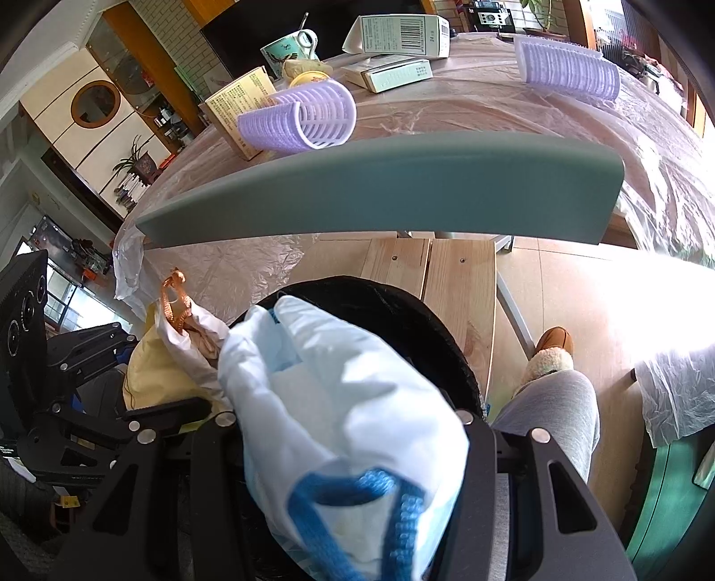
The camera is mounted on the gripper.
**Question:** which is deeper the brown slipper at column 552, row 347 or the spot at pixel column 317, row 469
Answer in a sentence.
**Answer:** Of the brown slipper at column 552, row 347 and the spot at pixel column 317, row 469, the one sitting further away is the brown slipper at column 552, row 347.

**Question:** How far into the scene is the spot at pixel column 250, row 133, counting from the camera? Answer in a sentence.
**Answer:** From where the picture was taken, the spot at pixel column 250, row 133 is about 139 millimeters away.

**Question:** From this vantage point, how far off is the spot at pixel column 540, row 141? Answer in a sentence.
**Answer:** Relative to the camera, the spot at pixel column 540, row 141 sits at a depth of 57 millimeters.

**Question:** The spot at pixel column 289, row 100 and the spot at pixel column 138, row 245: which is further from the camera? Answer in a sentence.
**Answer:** Of the spot at pixel column 289, row 100 and the spot at pixel column 138, row 245, the camera is farther from the spot at pixel column 138, row 245.

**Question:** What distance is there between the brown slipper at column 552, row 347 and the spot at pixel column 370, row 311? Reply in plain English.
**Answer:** Straight-line distance, the brown slipper at column 552, row 347 to the spot at pixel column 370, row 311: 599 millimeters.

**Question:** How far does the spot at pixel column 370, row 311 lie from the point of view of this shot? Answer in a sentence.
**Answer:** Looking through the camera, the spot at pixel column 370, row 311 is about 207 millimeters away.

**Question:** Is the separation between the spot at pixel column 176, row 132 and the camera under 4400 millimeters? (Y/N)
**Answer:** Y

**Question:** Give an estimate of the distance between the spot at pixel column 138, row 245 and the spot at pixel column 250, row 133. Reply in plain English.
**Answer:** Straight-line distance, the spot at pixel column 138, row 245 to the spot at pixel column 250, row 133: 174 millimeters.

